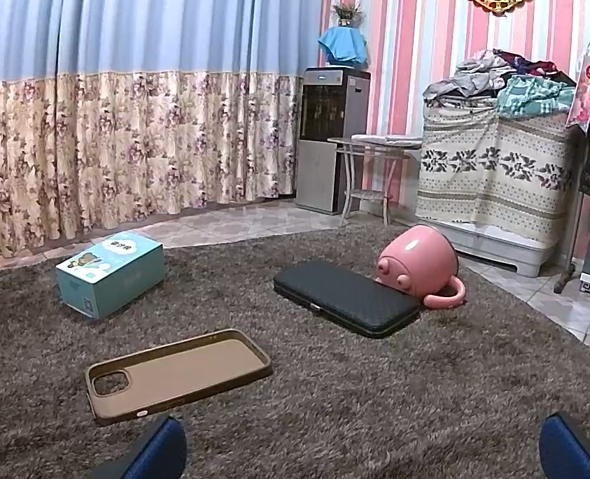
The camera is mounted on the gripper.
Locate a black case with one point.
=> (347,298)
Tell me whether pixel (73,236) is closer to the camera than pixel (509,166).
=> no
Looking at this photo, what's the depth of the tan phone case at (179,375)? (in feet)
=> Approximately 1.1 ft.
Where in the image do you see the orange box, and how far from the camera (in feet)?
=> This image doesn't seem to have an orange box in it.
What is the distance between the camera and pixel (331,47)? (in feet)
=> Looks like 9.3 ft.
Find the tipped pink mug. Give the pixel, then the depth in feet.
=> (420,277), 1.5 ft
At which pixel can you see the teal box, and how far away, in feet?
=> (110,275), 1.4 ft
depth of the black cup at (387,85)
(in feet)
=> I can't spot any black cup.
